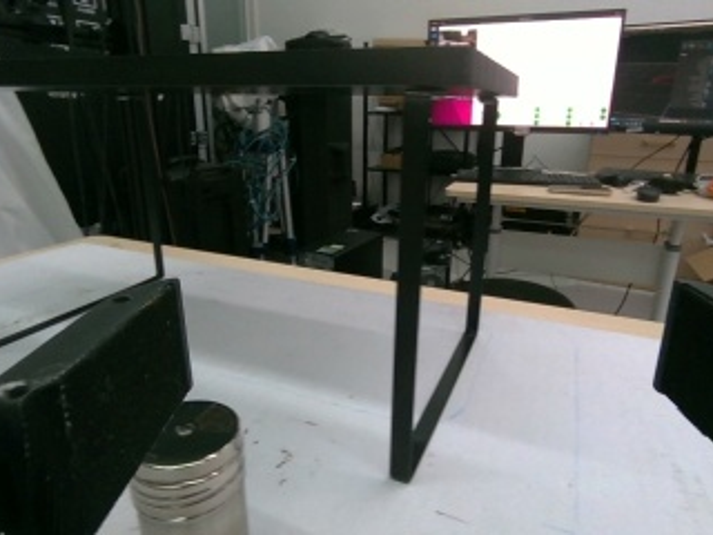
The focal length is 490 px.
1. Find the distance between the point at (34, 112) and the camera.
73 in
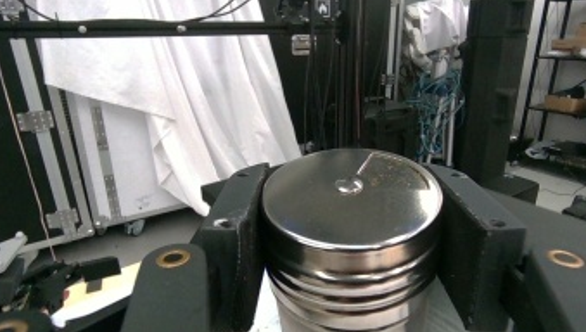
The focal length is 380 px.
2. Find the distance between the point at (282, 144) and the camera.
82 in
